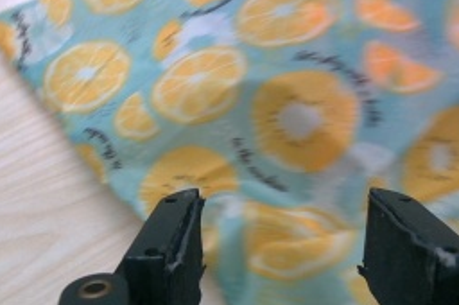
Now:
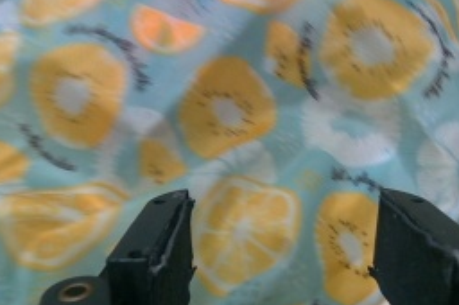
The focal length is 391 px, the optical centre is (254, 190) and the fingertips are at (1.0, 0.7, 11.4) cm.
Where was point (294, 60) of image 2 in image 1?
out of view
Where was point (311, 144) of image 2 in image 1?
out of view
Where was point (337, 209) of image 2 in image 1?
out of view
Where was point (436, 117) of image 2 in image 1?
out of view
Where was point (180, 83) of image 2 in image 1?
[415, 125]
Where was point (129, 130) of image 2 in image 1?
[358, 164]
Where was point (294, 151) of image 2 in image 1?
out of view
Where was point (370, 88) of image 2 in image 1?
out of view
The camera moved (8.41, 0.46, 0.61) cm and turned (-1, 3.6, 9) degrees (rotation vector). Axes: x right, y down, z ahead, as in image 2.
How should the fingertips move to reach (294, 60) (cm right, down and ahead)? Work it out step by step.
In image 1: out of view, so can't triangulate
Estimated depth ≈ 18.0 cm
Right of the camera = (x - centre x) × depth / focal length = (294 - 254) × 18.0 / 391 = 1.8 cm
Down from the camera = (y - centre y) × depth / focal length = (60 - 190) × 18.0 / 391 = -6.0 cm
Offset = (right, down, depth) - fingertips = (1.8, -6.0, 18.0) - (1.0, 0.7, 11.4) = (0.8, -6.7, 6.6) cm
If I closed now, would that point be between the fingertips? no
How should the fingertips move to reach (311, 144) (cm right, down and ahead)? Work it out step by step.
In image 1: out of view, so can't triangulate
Estimated depth ≈ 18.0 cm
Right of the camera = (x - centre x) × depth / focal length = (311 - 254) × 18.0 / 391 = 2.6 cm
Down from the camera = (y - centre y) × depth / focal length = (144 - 190) × 18.0 / 391 = -2.1 cm
Offset = (right, down, depth) - fingertips = (2.6, -2.1, 18.0) - (1.0, 0.7, 11.4) = (1.6, -2.8, 6.6) cm
If I closed now, would that point be between the fingertips? no
